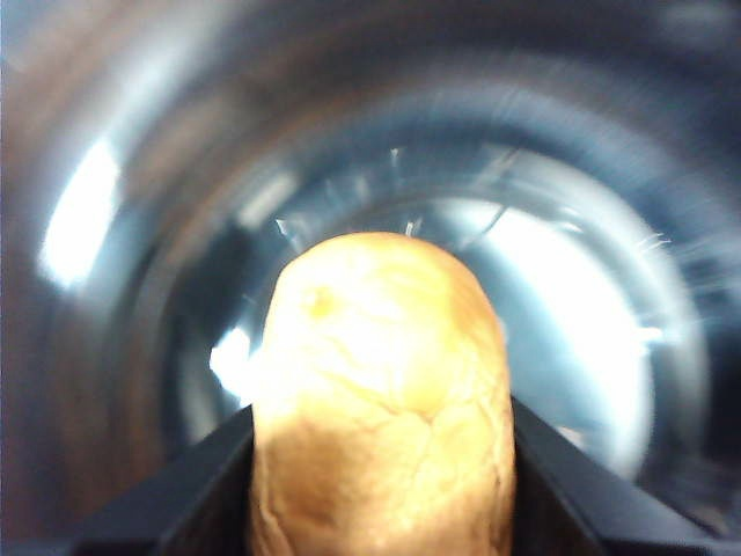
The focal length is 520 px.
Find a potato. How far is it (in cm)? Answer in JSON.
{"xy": [381, 394], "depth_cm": 8.2}
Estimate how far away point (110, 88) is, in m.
0.125
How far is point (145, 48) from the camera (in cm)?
12.4
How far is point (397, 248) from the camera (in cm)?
9.6
